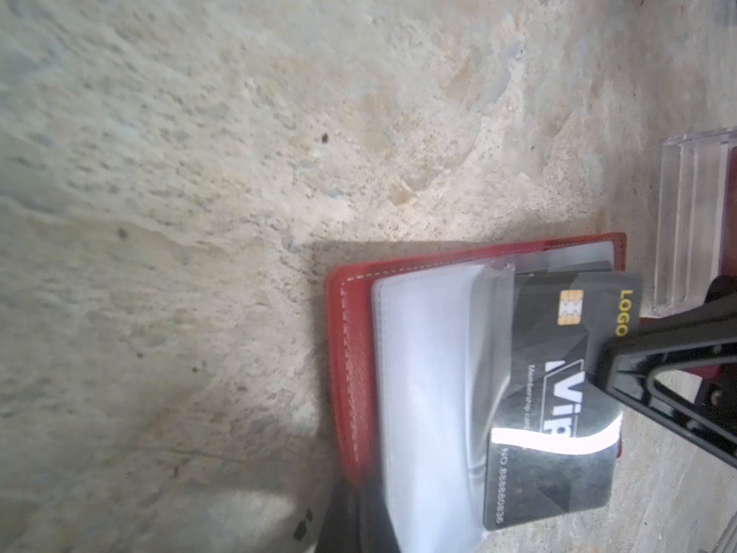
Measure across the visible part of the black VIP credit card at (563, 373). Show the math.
Real size ≈ 8.6 cm
Edges: (541, 518), (580, 272)
Apparent size = √((580 − 541)² + (518 − 272)²) = 249 px
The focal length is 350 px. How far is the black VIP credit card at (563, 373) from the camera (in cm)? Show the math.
Depth = focal length × real size ÷ apparent size = 350 × 8.6 ÷ 249 = 12.1 cm
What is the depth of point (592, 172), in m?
0.164
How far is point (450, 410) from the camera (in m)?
0.108
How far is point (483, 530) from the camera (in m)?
0.126
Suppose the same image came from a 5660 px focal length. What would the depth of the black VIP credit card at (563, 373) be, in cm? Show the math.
Depth = focal length × real size ÷ apparent size = 5660 × 8.6 ÷ 249 = 195.5 cm
